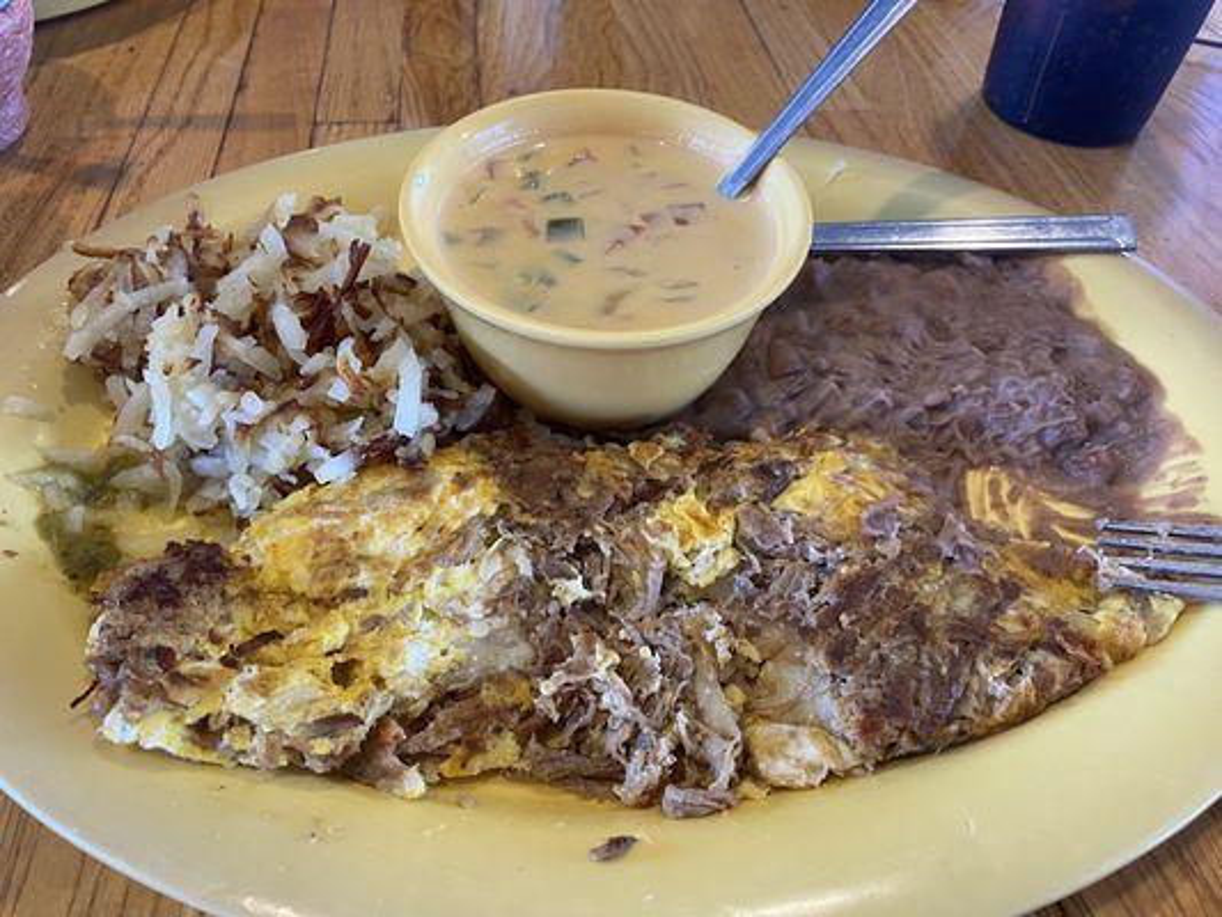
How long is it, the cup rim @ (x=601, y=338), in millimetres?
96
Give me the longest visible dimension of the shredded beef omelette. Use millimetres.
241
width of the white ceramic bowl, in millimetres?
90
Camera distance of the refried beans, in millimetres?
417
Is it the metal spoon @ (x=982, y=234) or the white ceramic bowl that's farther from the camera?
metal spoon
